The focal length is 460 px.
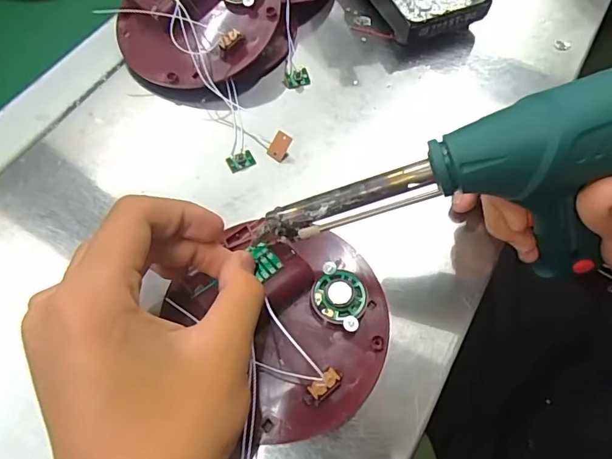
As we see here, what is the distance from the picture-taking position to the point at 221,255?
0.23 metres

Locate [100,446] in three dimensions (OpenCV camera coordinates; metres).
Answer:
(-0.069, 0.073, 0.156)

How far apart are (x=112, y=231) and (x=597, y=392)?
1.098ft

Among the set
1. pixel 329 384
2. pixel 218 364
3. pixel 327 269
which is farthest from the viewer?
pixel 327 269

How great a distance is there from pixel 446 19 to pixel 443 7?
0.03 metres

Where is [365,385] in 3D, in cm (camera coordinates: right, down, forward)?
(3.1, 8.1, 23.9)

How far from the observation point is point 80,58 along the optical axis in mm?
345

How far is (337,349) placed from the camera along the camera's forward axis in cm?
24.5

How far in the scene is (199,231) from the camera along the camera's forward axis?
0.22m

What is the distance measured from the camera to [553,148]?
0.19 meters

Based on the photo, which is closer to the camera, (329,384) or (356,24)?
(329,384)

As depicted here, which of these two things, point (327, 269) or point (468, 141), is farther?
point (327, 269)

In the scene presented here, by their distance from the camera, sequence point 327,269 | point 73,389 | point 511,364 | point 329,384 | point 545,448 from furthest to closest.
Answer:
point 511,364, point 545,448, point 327,269, point 329,384, point 73,389

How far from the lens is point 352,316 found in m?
0.25

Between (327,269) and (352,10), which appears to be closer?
(327,269)

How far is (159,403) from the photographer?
164 millimetres

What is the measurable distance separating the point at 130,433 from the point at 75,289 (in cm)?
5.3

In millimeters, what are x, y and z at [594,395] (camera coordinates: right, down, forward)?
(201, 116, 323)

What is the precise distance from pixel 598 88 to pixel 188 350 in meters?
0.19

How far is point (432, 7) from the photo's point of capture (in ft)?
1.20

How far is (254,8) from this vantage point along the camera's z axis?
333 mm

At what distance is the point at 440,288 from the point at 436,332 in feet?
0.12

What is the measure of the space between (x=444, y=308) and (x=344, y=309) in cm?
15.3
